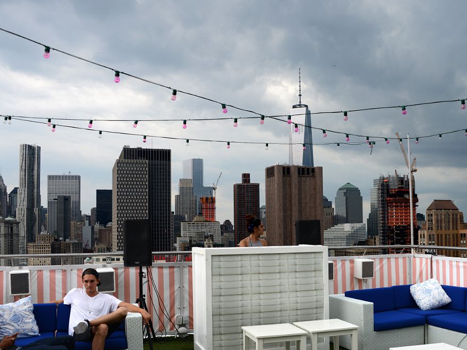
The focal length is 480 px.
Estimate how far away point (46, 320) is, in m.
4.750
